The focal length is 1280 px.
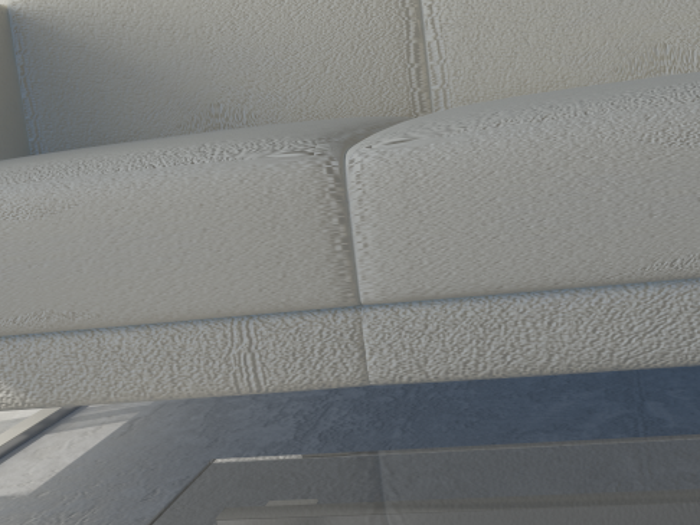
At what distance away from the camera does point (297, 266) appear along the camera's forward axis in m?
1.08

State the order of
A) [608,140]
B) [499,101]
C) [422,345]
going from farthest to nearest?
[499,101], [422,345], [608,140]

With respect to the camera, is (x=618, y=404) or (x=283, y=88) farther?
(x=283, y=88)

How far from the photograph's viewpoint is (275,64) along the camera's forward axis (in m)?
1.67

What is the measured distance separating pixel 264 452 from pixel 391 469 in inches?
31.6

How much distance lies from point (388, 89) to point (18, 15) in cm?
52

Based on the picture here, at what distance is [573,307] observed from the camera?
1.05 metres

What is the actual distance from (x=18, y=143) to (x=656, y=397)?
90 centimetres

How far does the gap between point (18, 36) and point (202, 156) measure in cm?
75

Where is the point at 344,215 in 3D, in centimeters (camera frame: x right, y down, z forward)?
(0, -4, 107)

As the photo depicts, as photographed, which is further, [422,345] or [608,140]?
[422,345]

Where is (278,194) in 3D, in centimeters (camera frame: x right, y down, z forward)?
(-6, -6, 107)

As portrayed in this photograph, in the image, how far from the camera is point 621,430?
1435 mm

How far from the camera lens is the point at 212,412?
5.72 feet

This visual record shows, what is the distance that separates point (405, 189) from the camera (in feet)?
3.46

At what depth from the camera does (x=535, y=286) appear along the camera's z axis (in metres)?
1.05

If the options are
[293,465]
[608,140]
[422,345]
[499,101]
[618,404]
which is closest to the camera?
[293,465]

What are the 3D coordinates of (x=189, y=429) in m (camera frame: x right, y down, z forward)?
(-0.21, 0.22, 1.66)

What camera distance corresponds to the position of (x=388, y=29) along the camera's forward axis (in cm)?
164

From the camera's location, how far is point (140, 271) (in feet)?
3.62

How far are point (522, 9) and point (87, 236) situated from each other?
0.72m

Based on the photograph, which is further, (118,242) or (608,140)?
(118,242)

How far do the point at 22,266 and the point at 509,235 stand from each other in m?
0.43
